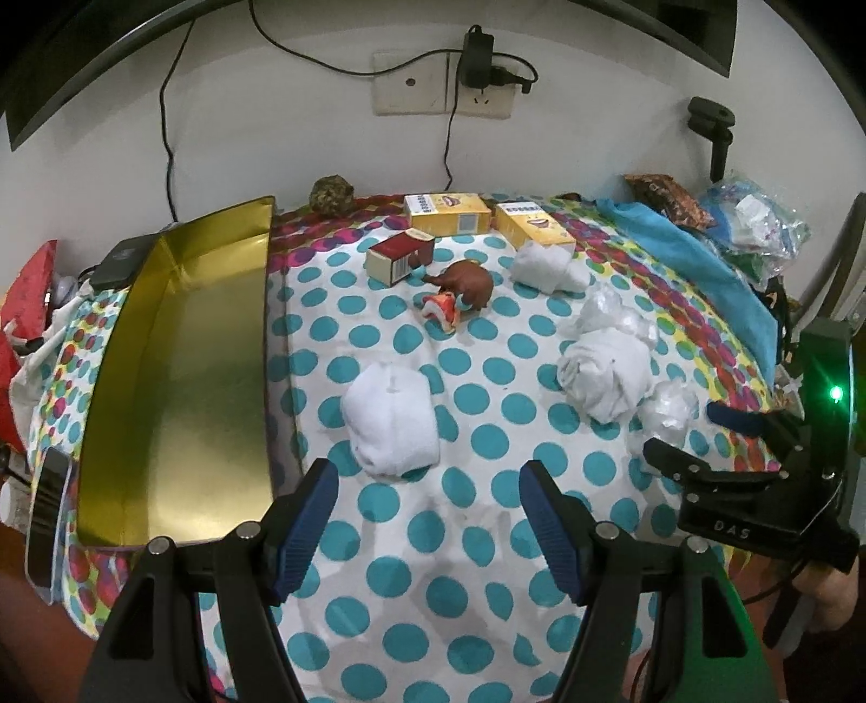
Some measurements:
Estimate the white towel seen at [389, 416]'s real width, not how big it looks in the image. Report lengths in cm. Roughly 4.9 cm.
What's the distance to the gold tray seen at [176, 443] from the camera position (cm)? I'd estimate 18.5 cm.
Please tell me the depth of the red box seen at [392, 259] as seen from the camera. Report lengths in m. The red box seen at [392, 259] sits about 0.254 m away.
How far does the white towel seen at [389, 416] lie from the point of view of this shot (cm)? I'd say 16.7 cm.
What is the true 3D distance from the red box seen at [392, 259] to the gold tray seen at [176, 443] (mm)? Just about 219 mm.
